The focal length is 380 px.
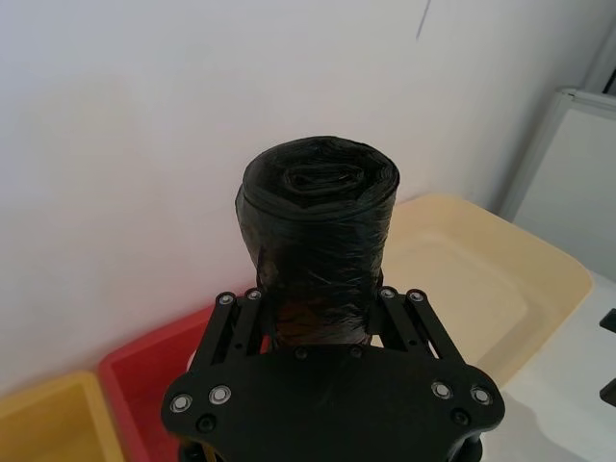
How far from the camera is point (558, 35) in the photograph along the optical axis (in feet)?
2.141

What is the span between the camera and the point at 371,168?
0.425 feet

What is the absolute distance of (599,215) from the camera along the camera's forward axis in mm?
682

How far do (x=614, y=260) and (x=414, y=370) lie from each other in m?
0.781

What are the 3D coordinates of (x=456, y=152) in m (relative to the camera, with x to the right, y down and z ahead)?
(0.245, -0.131, 0.618)

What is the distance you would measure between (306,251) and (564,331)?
60.5cm

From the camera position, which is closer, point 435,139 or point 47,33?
point 47,33

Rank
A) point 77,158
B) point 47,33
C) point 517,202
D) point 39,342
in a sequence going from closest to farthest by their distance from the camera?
point 47,33
point 77,158
point 39,342
point 517,202

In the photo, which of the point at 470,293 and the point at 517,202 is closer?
the point at 470,293

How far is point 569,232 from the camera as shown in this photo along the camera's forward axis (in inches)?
28.67

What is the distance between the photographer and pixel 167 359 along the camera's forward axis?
1.177 ft

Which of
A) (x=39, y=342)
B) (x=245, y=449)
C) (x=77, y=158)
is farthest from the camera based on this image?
(x=39, y=342)

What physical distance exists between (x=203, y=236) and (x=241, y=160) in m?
0.076

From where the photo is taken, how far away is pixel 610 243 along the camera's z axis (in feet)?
2.232

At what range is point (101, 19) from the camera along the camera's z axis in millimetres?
208

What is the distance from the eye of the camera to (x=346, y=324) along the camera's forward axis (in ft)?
0.480

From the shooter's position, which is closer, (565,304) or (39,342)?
(39,342)

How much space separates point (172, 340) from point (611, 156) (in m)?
0.748

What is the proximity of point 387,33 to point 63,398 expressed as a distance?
44.1 cm

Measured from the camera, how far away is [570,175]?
27.57 inches

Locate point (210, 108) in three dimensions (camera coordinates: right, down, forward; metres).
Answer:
(-0.073, -0.093, 0.283)

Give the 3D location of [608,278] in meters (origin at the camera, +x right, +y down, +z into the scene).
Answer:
(0.569, 0.087, 0.707)

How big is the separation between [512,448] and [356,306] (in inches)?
14.78
